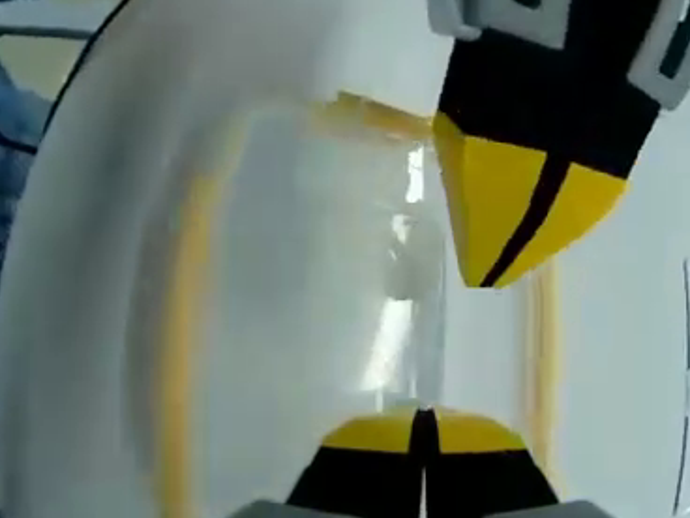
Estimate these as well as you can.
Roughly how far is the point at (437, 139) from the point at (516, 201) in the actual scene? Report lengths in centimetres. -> About 2.3 centimetres.
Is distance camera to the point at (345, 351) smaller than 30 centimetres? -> yes
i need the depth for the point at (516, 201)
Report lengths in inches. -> The camera is 3.3 inches from the point at (516, 201).
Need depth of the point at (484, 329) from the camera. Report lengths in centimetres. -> Roughly 22.9 centimetres.
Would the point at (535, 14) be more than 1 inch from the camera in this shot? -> yes
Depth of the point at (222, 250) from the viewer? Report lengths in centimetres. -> That's 19.7 centimetres.
